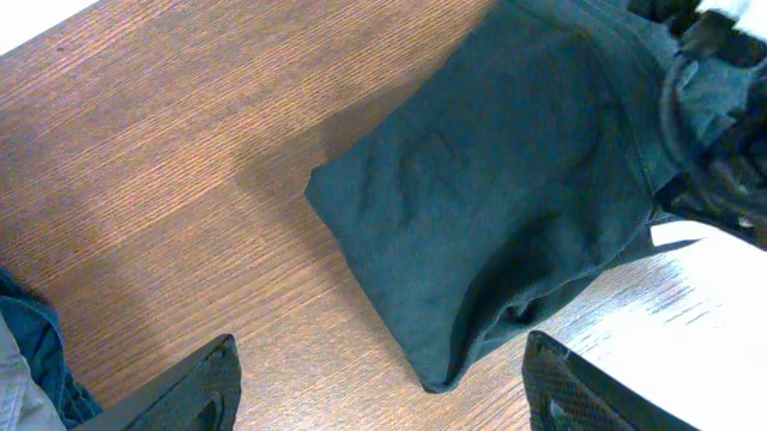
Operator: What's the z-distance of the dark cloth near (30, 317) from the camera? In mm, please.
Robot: approximately 249 millimetres
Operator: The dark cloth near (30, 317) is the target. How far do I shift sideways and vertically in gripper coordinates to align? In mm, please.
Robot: left 229 millimetres, down 97 millimetres
